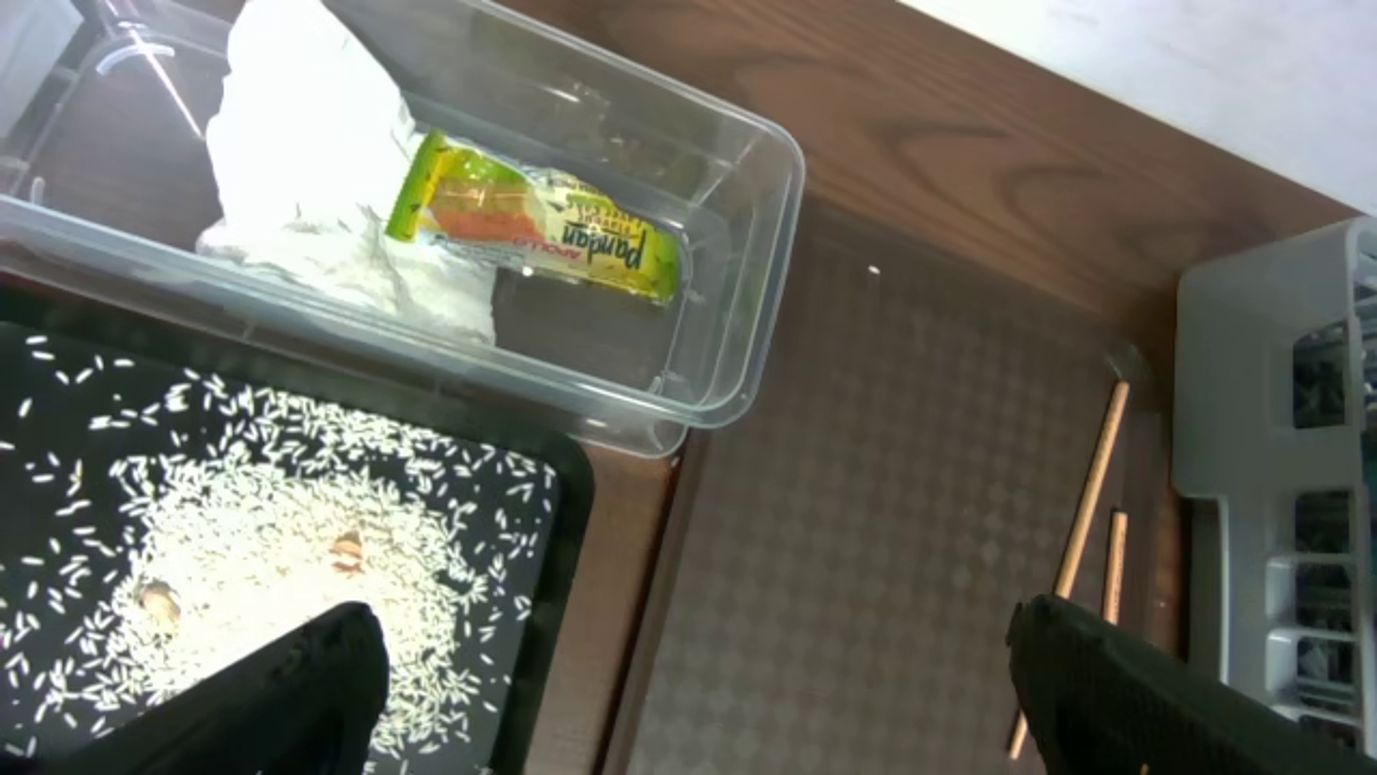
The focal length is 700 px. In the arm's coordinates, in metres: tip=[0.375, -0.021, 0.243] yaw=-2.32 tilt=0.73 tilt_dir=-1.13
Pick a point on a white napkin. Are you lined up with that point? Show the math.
White napkin: at (313, 138)
Where the gripper would land if lowered straight down: (521, 568)
Gap right in the image ≈ -0.102 m
Gap up in the image ≈ 0.181 m
Image right, in the arm's axes = (cos(yaw), sin(yaw)) = (cos(-2.32), sin(-2.32)) = (-0.681, -0.732)
Image up, in the arm's axes = (-sin(yaw), cos(yaw)) = (0.732, -0.681)
Move = gap right × image right + gap up × image up = -0.102 × (-0.681, -0.732) + 0.181 × (0.732, -0.681) = (0.202, -0.049) m
Target = tip + move = (0.375, -0.021) + (0.202, -0.049) = (0.577, -0.070) m
Distance to move = √(0.202² + (-0.049)²) = 0.208 m
Lined up (within 0.02 m)? 0.208 ≥ 0.02, so no
